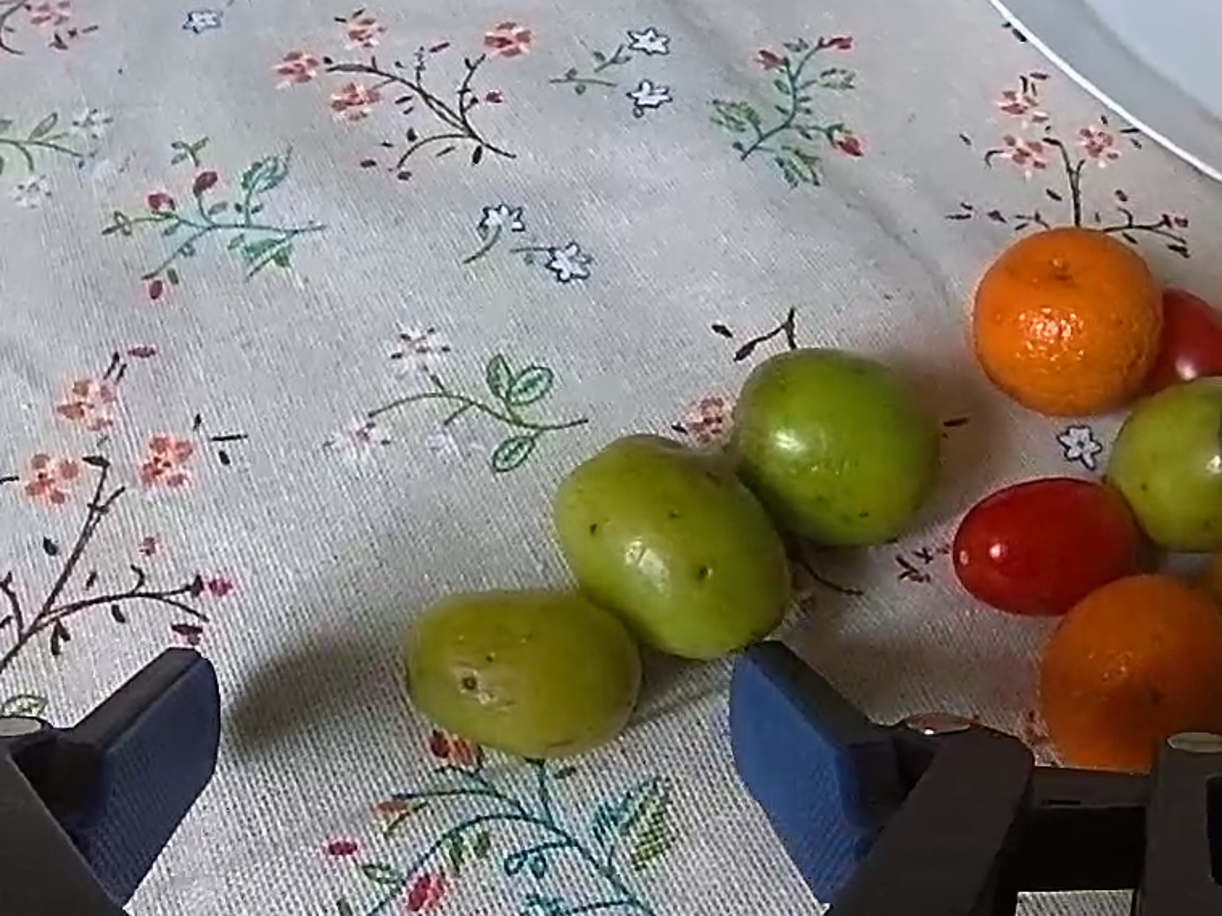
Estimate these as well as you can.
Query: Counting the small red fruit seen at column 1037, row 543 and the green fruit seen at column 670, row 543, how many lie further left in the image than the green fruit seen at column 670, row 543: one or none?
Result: None
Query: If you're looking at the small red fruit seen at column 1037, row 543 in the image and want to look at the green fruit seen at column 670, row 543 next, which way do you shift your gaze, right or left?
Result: Left
